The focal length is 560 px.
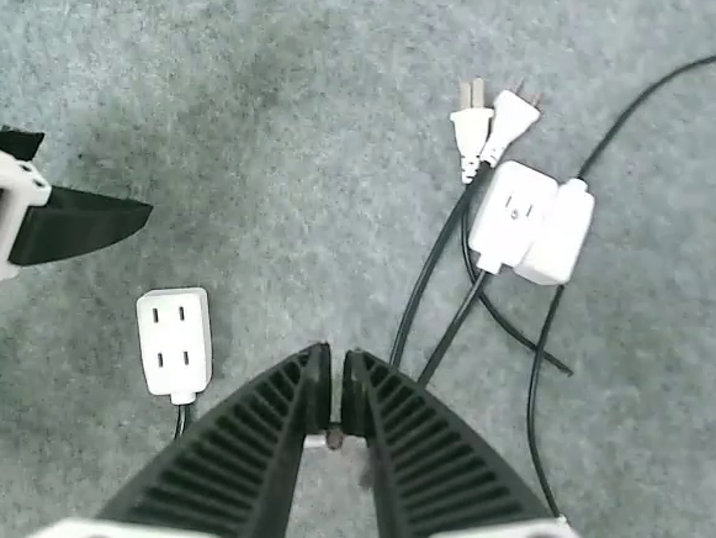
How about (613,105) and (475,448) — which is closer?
(475,448)

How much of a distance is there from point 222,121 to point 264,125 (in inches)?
0.86

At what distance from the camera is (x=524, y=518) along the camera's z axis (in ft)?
0.264

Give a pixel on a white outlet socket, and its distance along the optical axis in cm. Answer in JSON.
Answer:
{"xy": [175, 339], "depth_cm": 28.1}

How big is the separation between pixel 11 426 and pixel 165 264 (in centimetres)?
11.2

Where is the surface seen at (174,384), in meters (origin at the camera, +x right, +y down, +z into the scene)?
(-0.092, 0.058, 0.282)

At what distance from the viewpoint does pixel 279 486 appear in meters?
0.097

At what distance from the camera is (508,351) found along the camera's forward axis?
310 millimetres

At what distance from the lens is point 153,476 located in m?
0.088

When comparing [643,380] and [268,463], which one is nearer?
[268,463]

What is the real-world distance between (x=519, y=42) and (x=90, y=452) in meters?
0.318

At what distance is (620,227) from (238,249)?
213 mm

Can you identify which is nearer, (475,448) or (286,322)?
(475,448)

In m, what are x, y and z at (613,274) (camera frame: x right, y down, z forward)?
(0.144, 0.003, 0.316)

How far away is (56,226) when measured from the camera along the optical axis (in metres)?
0.208

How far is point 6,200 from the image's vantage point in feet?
0.619

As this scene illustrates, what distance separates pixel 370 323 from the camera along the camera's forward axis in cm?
30.4

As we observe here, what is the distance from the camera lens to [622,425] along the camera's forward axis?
1.038 feet

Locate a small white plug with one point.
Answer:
[321,442]
